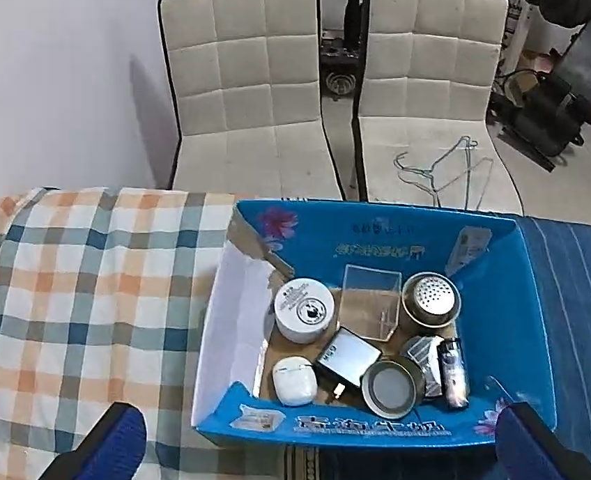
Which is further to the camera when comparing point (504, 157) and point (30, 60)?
point (504, 157)

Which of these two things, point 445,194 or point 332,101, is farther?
point 332,101

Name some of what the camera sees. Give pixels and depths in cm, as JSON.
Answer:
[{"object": "checked cloth", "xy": [72, 308], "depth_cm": 51.4}, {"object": "blue box", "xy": [532, 308], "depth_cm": 39.3}]

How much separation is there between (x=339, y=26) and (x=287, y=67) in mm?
1192

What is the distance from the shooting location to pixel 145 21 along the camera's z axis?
44.22 inches

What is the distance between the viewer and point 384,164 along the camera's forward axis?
1060 mm

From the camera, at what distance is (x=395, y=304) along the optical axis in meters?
0.500

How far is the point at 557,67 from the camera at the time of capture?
59.50 inches

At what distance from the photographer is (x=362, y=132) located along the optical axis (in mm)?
1139

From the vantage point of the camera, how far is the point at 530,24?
182.5cm

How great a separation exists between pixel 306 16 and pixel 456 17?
0.387m

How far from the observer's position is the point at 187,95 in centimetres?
107.9

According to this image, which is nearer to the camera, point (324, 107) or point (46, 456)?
point (46, 456)

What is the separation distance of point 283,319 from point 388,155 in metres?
0.739

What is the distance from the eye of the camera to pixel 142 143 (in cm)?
124.2

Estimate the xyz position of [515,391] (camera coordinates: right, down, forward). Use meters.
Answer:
(0.226, 0.153, 0.377)

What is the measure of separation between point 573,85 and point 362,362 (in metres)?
1.728

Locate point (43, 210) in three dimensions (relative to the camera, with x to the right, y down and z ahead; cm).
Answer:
(-39.5, -5.4, 58.8)
